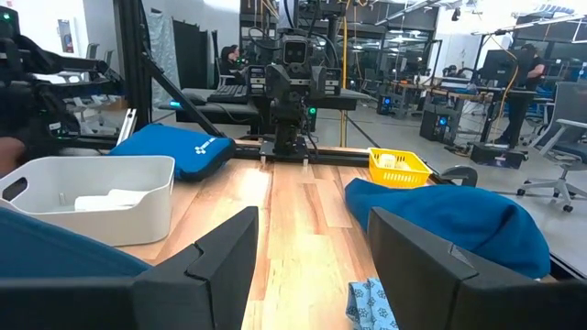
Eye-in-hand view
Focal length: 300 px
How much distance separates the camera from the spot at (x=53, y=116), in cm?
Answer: 71.9 centimeters
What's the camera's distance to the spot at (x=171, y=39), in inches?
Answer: 191.5 inches
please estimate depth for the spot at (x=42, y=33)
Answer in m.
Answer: 3.854 meters
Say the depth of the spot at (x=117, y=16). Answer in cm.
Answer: 63.5 centimeters
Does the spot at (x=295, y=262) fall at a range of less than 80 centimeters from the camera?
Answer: yep
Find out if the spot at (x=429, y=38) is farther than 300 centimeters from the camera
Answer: yep
